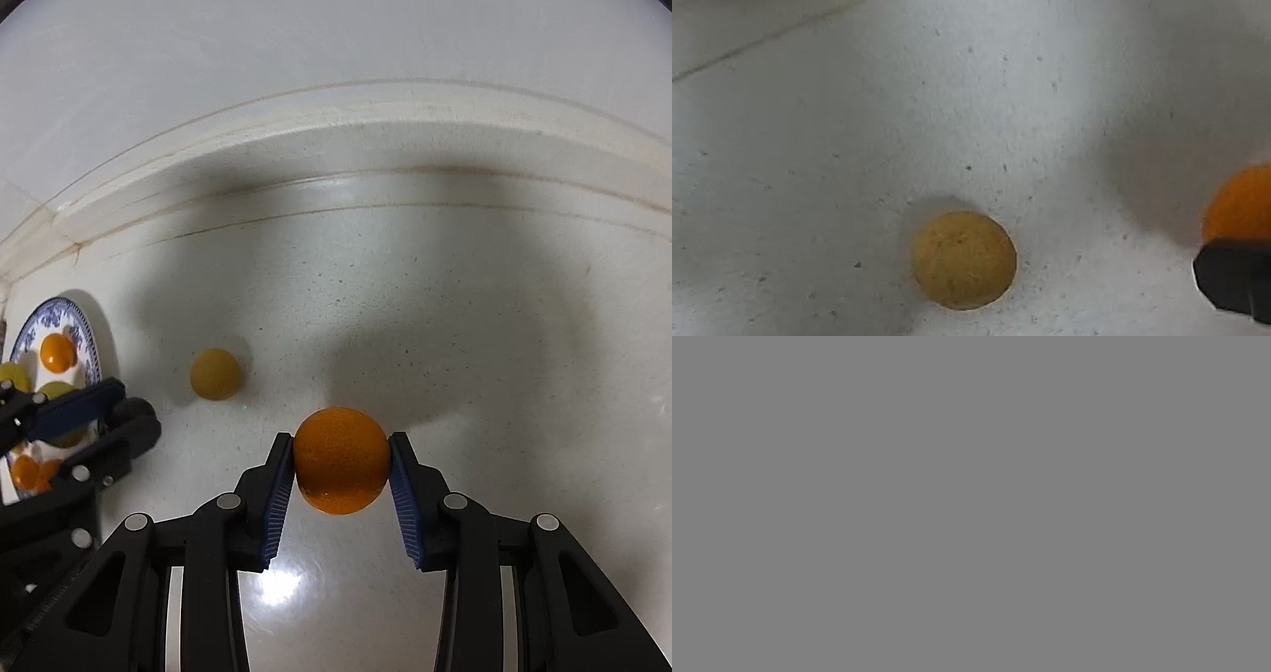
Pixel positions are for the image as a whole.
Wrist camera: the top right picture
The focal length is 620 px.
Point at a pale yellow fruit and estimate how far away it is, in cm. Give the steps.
Position in the image: (963, 260)
Edge pixels: (911, 269), (1016, 248)
Size in pixels = sqrt((1016 - 911)^2 + (269 - 248)^2) = 107 px
Real size: about 2.9 cm
Depth = focal length * real size / size in pixels = 620 * 2.9 / 107 = 16.8 cm
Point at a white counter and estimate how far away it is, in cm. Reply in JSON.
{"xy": [1112, 154], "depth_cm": 19.9}
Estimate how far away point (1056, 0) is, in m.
0.220
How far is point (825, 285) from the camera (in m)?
0.179
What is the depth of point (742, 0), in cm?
21.0
